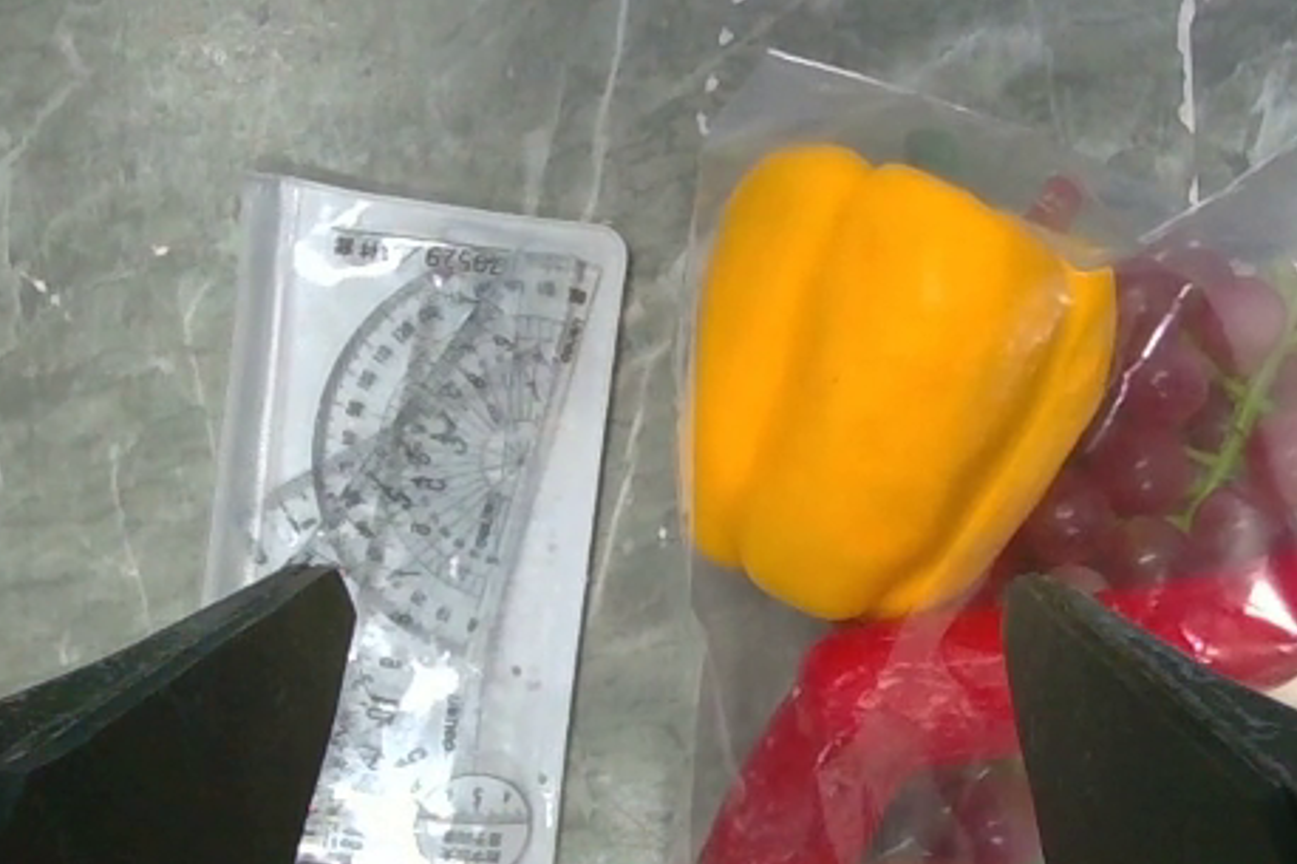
- Moving sideways at a steady speed, the yellow pepper at pixel (904, 341) would exit the picture slowest by heading which way, right or left?
- Left
- Relative to the yellow pepper at pixel (904, 341), is steering to the left a move toward or away from it?
- Away from
